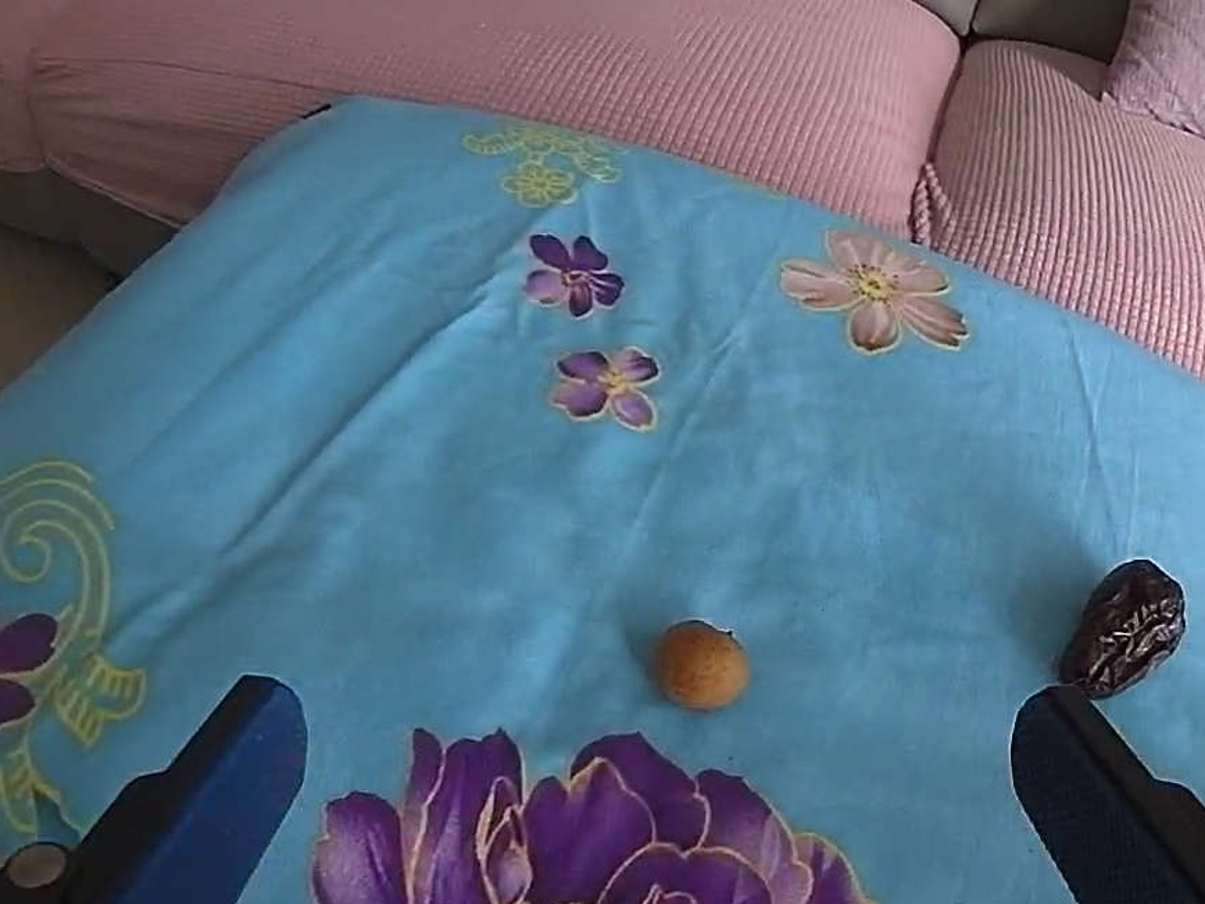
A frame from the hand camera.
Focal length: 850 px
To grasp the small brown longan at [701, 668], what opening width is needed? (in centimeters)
2.7 centimeters
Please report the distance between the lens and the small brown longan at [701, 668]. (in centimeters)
22.7 centimeters
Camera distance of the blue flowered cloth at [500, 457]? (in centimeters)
28.1 centimeters
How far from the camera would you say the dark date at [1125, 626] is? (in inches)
9.9 inches
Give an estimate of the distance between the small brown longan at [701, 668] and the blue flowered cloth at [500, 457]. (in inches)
4.0 inches
